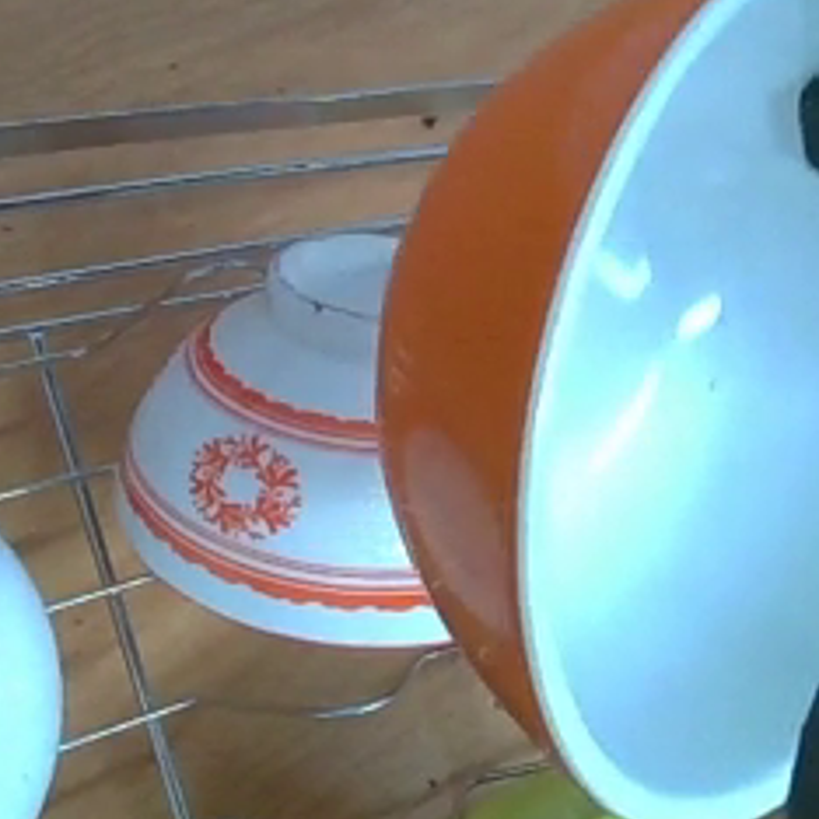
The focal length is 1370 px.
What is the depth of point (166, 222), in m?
0.414
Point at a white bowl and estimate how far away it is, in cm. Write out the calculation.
Position in the image: (250, 498)
Opposite edges: (245, 297), (291, 634)
Size in the image = sqrt((291 - 245)^2 + (634 - 297)^2) = 340 px
True size: about 7.6 cm
Depth = focal length * true size / size in the image = 1370 * 7.6 / 340 = 30.6 cm
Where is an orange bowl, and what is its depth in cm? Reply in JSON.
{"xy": [694, 390], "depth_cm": 22.7}
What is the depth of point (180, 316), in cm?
40.3
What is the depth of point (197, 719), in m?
0.358
